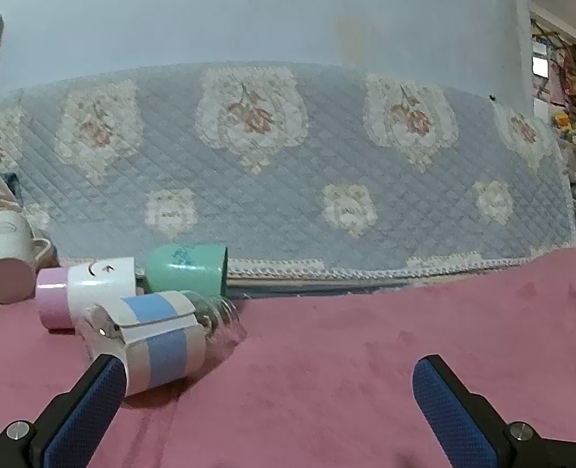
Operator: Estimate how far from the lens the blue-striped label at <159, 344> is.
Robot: 23.5 cm.
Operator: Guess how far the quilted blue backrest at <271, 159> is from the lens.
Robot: 56.1 cm.
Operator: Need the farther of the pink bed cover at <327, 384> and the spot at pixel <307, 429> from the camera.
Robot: The pink bed cover at <327, 384>.
